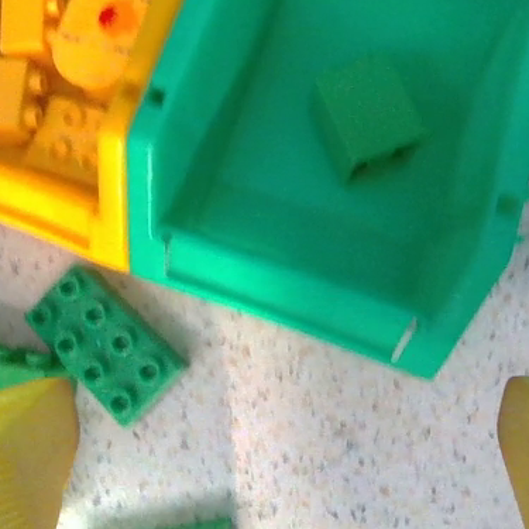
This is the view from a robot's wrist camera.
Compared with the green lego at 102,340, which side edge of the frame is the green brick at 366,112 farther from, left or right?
Left
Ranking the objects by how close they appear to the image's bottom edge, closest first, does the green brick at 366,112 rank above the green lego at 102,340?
No
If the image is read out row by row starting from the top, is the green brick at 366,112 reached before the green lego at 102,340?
Yes
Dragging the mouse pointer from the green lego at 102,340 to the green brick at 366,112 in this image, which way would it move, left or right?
Right
